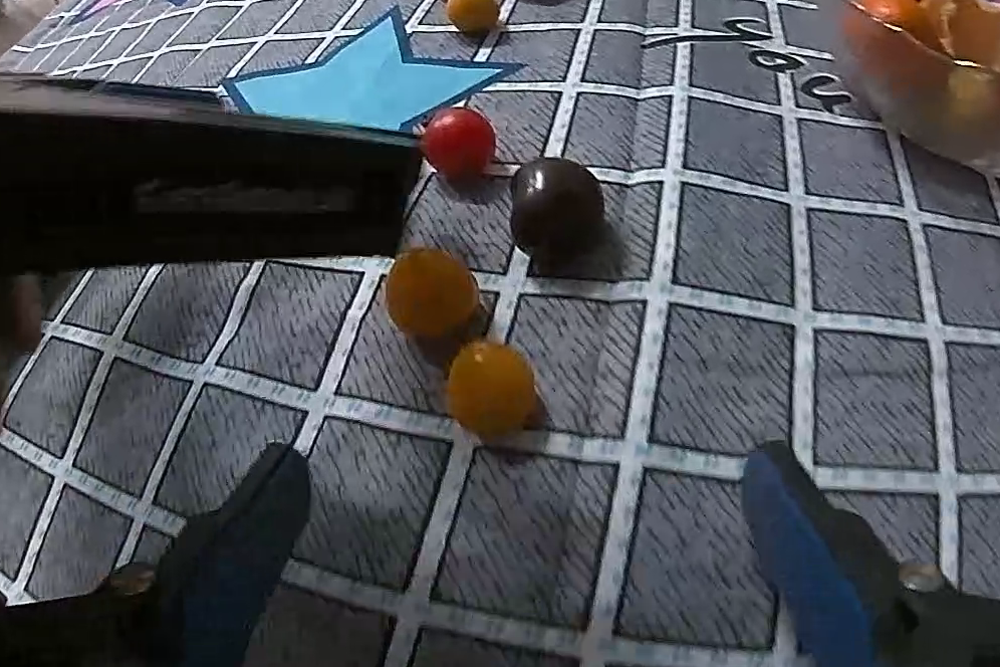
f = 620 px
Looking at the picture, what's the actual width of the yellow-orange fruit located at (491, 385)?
0.02 meters
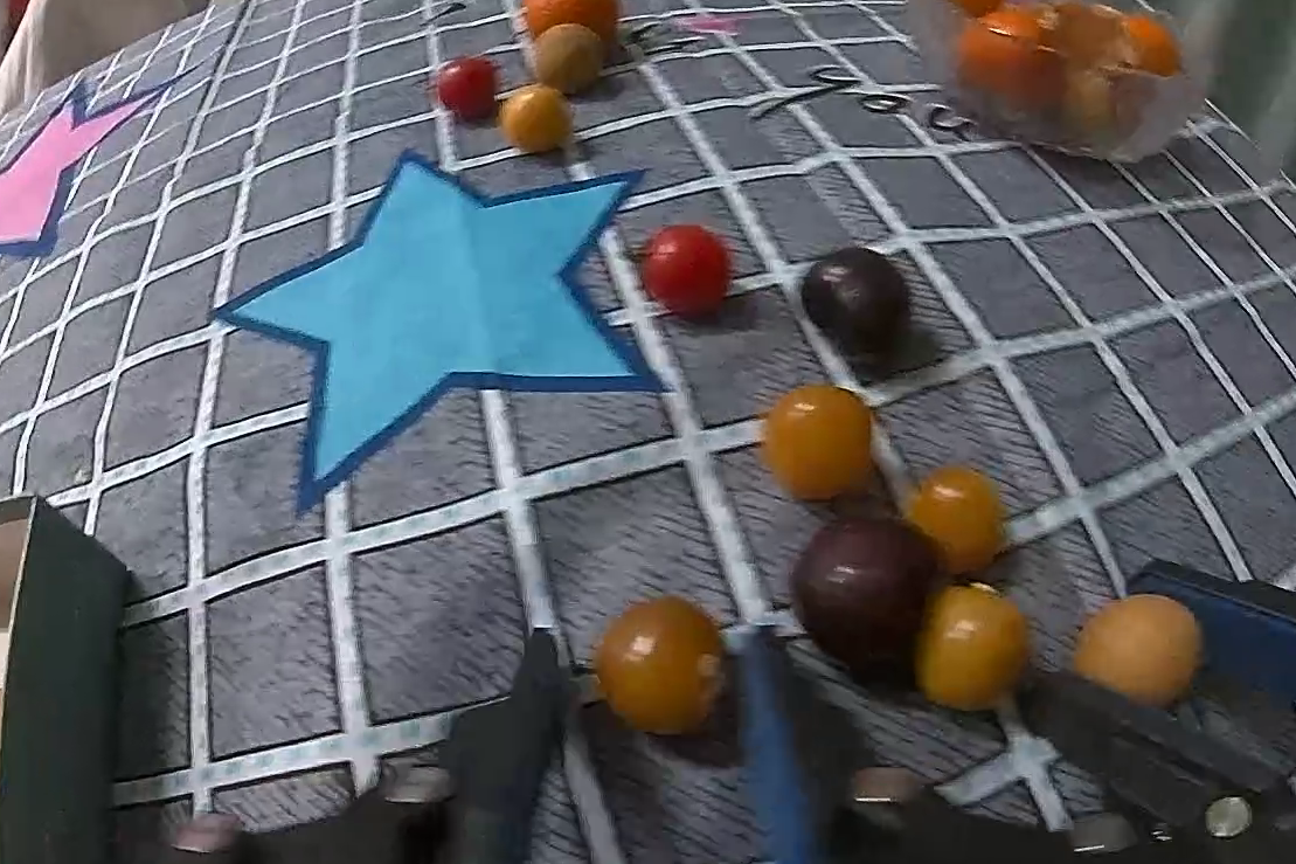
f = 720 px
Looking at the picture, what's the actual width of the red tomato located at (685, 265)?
0.02 meters
